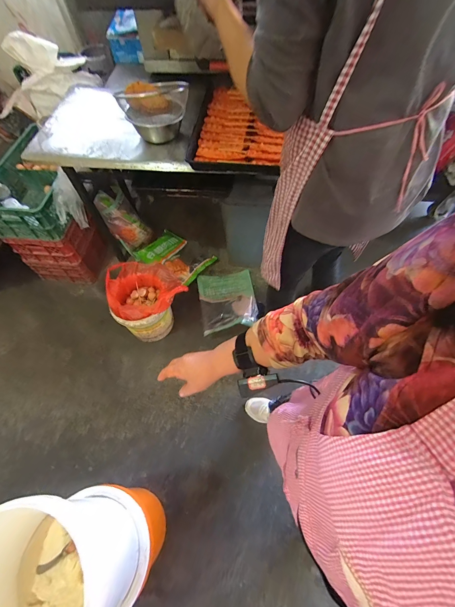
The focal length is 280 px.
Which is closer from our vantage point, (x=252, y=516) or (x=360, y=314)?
(x=360, y=314)

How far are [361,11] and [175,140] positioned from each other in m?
0.821

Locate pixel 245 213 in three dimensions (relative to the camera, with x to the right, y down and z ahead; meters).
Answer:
(0.085, -0.427, 1.313)

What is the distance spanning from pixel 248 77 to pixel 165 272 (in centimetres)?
91.2

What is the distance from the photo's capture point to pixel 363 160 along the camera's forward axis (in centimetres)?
51.4

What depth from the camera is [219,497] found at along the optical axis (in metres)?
1.100

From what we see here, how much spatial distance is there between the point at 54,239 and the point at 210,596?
155.3cm

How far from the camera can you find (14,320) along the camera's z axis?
1.461 m

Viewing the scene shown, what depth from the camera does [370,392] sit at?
21.2 cm

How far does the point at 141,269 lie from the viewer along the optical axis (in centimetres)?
133.6

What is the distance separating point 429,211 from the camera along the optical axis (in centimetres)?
183.1

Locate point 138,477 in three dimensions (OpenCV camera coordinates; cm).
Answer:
(-36.8, 71.5, 113.3)

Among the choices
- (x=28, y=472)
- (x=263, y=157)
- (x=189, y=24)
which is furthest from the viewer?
(x=28, y=472)

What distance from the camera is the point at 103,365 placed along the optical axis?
1.344 m

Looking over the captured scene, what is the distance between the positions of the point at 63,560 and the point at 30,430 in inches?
30.47

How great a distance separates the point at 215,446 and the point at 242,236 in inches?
40.40

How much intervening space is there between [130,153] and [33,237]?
668 millimetres

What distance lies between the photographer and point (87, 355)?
1.364 metres

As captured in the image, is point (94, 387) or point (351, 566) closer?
point (351, 566)

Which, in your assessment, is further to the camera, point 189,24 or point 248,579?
point 248,579

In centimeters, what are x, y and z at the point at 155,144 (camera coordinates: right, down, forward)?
(-26.9, -59.4, 102.7)

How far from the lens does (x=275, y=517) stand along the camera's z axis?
102.0cm

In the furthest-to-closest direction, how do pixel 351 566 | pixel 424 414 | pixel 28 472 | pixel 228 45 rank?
1. pixel 28 472
2. pixel 228 45
3. pixel 351 566
4. pixel 424 414
